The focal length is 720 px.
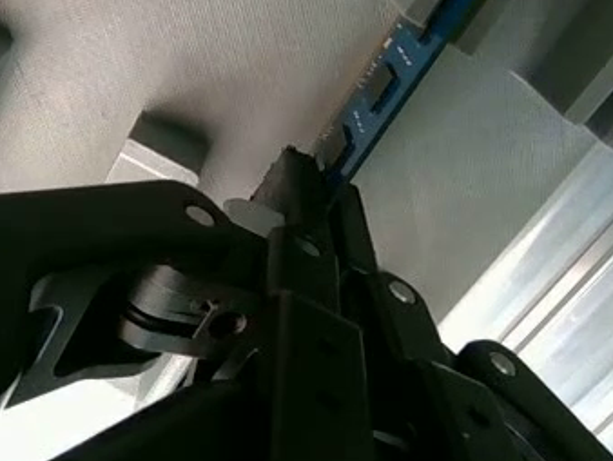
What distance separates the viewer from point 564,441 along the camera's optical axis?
11.0 cm

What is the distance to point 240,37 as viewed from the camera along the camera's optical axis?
0.149 meters

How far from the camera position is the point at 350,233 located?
0.140 meters

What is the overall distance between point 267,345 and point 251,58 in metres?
0.077

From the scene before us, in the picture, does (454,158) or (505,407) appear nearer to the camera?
(505,407)

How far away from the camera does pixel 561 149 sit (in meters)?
0.166

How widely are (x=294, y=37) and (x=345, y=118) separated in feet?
0.065

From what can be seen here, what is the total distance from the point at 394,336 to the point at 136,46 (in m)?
0.081

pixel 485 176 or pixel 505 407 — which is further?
pixel 485 176

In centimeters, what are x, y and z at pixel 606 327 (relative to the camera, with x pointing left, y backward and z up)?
(-7.9, -19.5, -2.6)

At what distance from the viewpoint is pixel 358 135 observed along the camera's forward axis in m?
0.149

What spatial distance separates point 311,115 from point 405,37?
0.095 feet

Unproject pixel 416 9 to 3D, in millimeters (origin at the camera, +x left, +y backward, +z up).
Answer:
(-19, -128, 39)

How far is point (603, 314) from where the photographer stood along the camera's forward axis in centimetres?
19.3

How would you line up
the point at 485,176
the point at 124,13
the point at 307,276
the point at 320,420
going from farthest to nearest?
the point at 485,176, the point at 124,13, the point at 307,276, the point at 320,420

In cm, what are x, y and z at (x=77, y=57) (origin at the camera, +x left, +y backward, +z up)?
(4.8, -14.9, 3.7)

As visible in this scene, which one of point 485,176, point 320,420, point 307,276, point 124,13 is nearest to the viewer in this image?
point 320,420

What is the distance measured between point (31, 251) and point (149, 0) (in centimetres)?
7.4

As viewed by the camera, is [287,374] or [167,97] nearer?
[287,374]

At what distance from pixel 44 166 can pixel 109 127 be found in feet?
0.061

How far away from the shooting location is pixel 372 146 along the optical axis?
150 mm

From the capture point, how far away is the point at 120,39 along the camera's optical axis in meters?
0.148

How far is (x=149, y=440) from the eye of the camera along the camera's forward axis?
75 millimetres
